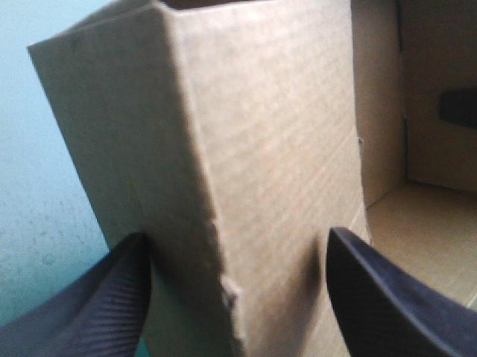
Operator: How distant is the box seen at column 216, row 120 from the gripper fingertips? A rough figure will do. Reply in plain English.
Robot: 57 millimeters.
